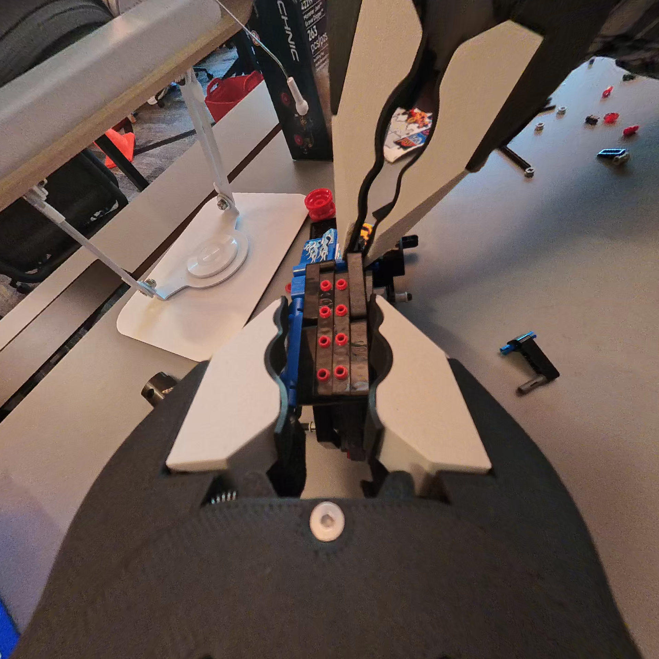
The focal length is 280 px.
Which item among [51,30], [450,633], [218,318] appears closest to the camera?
[450,633]

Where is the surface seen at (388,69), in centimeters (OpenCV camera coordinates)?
(2.2, -9.9, 10.5)

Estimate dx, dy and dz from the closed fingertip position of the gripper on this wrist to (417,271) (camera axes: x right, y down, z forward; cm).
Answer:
(7.6, -3.5, 8.9)

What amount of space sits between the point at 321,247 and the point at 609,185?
25.0 centimetres

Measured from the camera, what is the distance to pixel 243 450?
0.07m

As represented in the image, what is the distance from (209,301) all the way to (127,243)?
220 mm

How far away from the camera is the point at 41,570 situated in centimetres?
19.9

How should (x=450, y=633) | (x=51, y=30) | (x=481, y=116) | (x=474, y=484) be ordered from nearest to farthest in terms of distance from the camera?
(x=450, y=633), (x=474, y=484), (x=481, y=116), (x=51, y=30)

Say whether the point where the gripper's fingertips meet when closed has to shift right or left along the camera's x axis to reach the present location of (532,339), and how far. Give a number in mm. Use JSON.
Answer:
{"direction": "right", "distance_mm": 130}

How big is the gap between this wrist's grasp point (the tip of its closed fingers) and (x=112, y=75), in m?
0.18

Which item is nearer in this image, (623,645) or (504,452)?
(623,645)

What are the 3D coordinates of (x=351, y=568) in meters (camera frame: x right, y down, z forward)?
(0.003, 0.038, 0.044)

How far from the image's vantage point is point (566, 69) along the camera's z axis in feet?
0.30

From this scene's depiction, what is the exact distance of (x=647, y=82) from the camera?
277 mm

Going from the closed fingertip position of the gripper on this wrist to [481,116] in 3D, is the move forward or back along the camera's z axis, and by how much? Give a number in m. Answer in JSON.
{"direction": "back", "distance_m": 0.048}

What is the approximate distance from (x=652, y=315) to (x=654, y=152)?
168mm

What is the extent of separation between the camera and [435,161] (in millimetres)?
114

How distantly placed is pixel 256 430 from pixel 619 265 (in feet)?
0.88

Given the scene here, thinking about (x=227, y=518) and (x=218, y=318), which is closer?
(x=227, y=518)

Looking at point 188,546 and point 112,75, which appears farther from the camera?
point 112,75

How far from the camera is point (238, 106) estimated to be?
0.54m

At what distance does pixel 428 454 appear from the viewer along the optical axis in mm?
64

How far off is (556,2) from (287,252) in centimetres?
23.8

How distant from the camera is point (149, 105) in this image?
315.6 cm

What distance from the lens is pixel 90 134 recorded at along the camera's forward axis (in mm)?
166

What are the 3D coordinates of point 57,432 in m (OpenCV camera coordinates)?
(-0.255, 0.096, 0.258)

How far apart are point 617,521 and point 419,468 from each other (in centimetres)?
15.5
